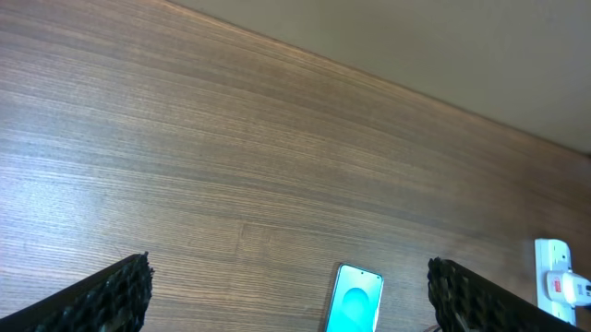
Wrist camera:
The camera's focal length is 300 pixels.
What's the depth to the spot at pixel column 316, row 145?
approximately 452 mm
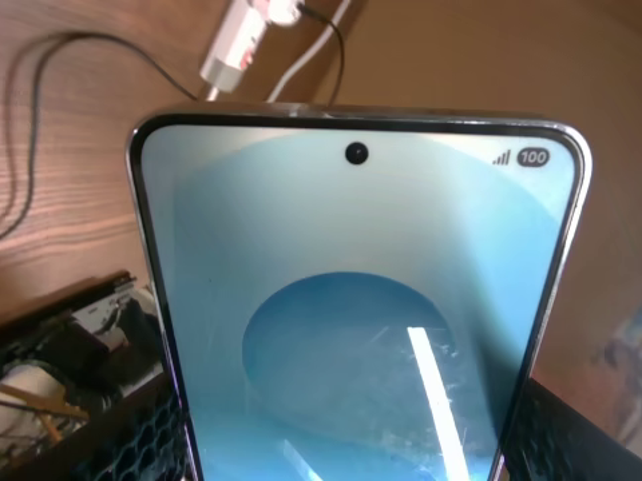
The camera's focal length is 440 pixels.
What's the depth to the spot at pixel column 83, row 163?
approximately 449 mm
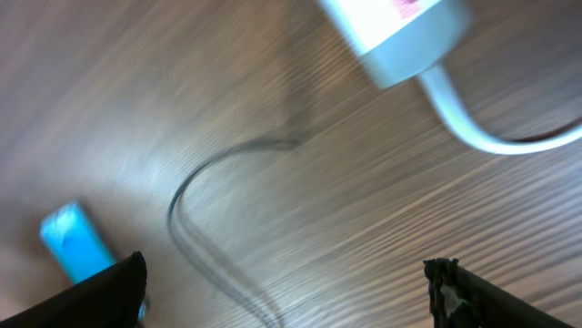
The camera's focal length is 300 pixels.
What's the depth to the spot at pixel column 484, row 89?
approximately 220 mm
